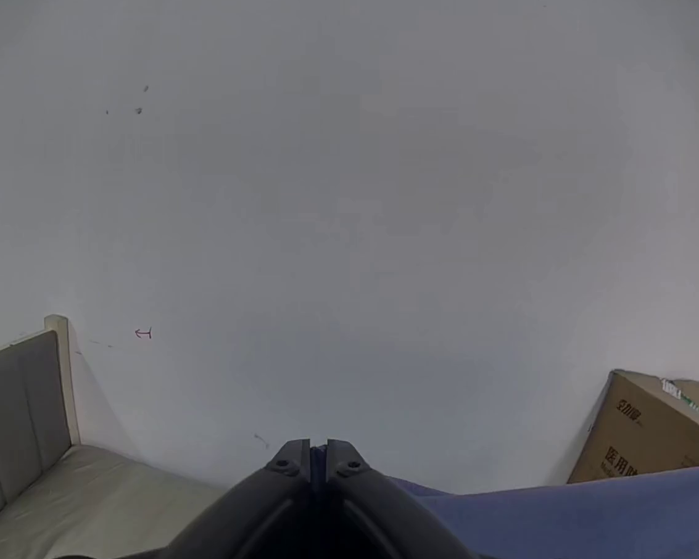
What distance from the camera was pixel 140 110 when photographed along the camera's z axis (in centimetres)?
68.7

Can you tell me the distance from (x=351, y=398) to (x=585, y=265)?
66.4 cm

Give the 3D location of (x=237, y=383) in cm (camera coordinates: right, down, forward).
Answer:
(-26.4, 24.7, 77.7)

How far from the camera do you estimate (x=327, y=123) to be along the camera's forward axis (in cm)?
70.8

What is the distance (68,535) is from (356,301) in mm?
849

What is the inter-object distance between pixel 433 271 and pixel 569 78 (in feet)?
2.058

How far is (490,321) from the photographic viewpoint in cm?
76.9

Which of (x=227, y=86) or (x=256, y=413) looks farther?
(x=256, y=413)

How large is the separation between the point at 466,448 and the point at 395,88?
886 millimetres

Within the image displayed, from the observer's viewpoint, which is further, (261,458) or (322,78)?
(261,458)

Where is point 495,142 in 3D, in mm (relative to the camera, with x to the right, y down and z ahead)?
(331, -308, 715)

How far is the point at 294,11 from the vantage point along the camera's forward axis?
667 mm

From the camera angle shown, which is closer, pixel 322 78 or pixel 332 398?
pixel 322 78

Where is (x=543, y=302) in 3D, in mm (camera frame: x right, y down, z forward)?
(469, 51, 765)

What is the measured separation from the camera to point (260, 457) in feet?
2.628

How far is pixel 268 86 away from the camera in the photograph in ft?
2.274

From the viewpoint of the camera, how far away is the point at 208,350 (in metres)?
0.766

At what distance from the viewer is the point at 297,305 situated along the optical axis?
757mm

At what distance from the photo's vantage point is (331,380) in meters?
0.780

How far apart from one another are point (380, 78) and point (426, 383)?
27.58 inches

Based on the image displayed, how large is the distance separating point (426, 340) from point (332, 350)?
0.211m
